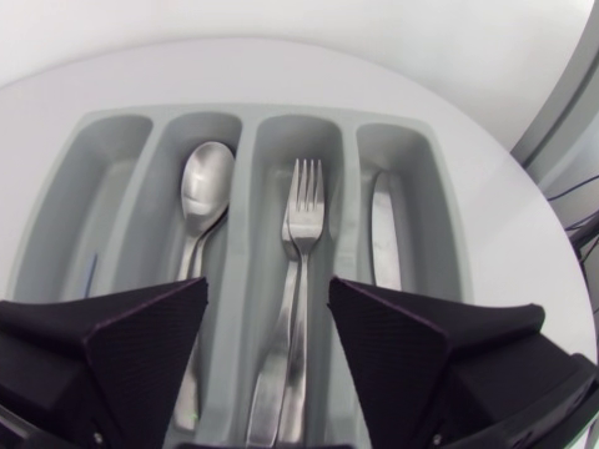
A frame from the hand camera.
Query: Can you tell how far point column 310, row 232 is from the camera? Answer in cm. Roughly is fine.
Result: approximately 19 cm
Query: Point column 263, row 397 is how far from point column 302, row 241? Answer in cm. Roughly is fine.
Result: approximately 10 cm
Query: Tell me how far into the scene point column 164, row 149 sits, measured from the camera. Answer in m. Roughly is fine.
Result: approximately 0.17 m
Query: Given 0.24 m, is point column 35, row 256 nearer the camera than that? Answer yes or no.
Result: yes
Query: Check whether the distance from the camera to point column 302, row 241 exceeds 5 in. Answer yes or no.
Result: yes
